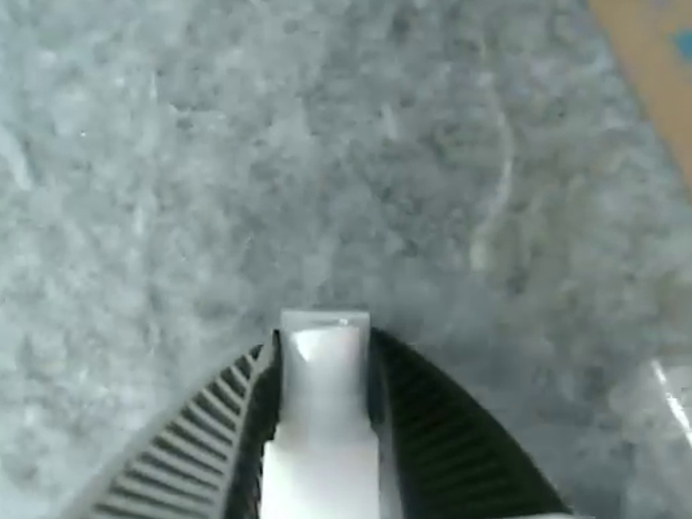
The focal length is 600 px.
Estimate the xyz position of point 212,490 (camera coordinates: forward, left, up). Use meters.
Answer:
(0.090, 0.020, -0.035)

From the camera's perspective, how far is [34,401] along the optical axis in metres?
0.149

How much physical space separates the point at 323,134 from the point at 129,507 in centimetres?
8.5

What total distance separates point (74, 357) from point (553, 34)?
0.430 feet

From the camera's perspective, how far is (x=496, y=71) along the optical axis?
0.130 meters

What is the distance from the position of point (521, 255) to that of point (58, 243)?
0.107 m

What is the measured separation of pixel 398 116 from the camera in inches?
5.26

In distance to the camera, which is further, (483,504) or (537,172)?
(537,172)

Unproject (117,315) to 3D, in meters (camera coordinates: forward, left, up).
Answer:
(0.145, 0.054, -0.013)

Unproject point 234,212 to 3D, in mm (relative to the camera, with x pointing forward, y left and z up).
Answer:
(140, 26, 11)

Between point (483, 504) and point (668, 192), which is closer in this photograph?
point (483, 504)

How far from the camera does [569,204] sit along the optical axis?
13.0 centimetres

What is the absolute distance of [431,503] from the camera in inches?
3.37

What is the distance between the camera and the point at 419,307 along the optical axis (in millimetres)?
136

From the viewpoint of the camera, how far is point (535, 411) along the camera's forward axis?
0.134 metres

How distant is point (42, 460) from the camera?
0.150 m

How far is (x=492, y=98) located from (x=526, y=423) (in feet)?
0.236

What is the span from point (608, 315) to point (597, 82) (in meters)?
0.049

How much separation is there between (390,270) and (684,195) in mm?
64

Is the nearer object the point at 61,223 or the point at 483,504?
the point at 483,504

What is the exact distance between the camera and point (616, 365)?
0.131m
